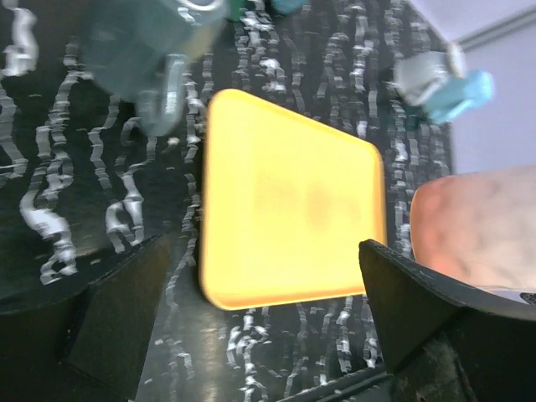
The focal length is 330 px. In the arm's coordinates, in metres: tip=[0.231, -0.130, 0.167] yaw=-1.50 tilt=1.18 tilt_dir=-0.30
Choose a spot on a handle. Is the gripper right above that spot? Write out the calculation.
Handle: at (159, 105)
Going straight down, the gripper lands at: (137, 251)
Error right in the picture ≈ -0.013 m, ignoring height (the point only appears right of the landing spot because of the viewpoint)
Error up in the picture ≈ 0.105 m
Picture right, in the arm's axes = (cos(yaw), sin(yaw)) = (cos(-1.50), sin(-1.50)) = (0.071, -0.997)
Picture up, in the arm's axes = (-sin(yaw), cos(yaw)) = (0.997, 0.071)
Move = error right × picture right + error up × picture up = -0.013 × (0.071, -0.997) + 0.105 × (0.997, 0.071) = (0.104, 0.020) m
Goal = tip + move = (0.231, -0.130) + (0.104, 0.020) = (0.335, -0.110) m
Distance to move = √(0.104² + 0.020²) = 0.106 m
Lined up (within 0.02 m)? 0.106 ≥ 0.02, so no
